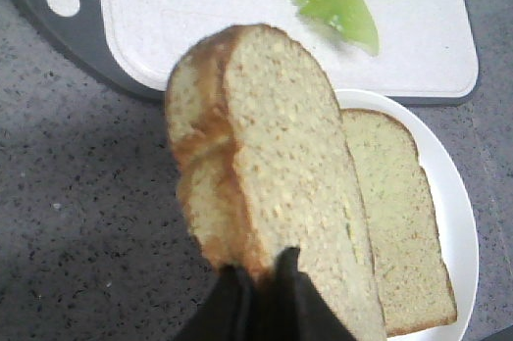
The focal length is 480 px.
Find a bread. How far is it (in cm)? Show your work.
Location: (416, 293)
Edge pixels: (376, 112), (423, 328)
Size in pixels = √((423 - 376)² + (328 - 112)²) = 221 px
True size ≈ 14.0 cm
Depth = focal length · true size / size in pixels = 480 · 14.0 / 221 = 30.4 cm
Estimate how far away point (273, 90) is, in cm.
13.9
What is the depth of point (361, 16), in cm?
30.9
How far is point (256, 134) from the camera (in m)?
0.127
